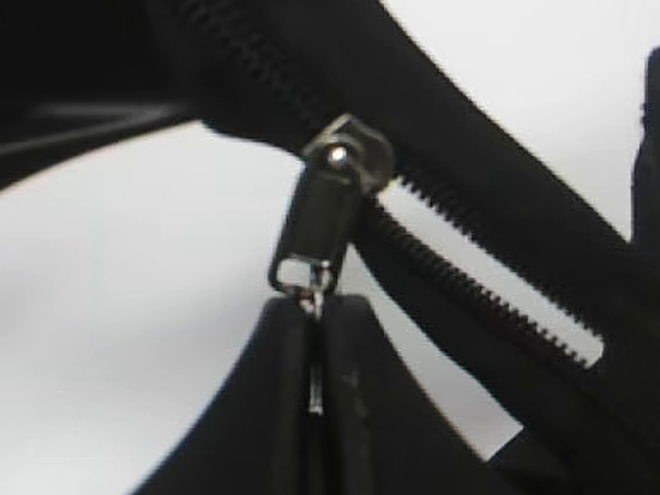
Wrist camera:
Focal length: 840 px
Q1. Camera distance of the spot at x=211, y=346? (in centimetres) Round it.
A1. About 34 cm from the camera.

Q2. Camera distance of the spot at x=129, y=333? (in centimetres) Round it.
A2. About 36 cm from the camera.

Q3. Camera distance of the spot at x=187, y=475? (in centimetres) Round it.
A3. About 8 cm from the camera.

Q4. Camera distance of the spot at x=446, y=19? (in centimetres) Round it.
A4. About 39 cm from the camera.

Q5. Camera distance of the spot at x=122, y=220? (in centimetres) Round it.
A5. About 39 cm from the camera.

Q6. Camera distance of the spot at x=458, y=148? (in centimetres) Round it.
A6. About 10 cm from the camera.

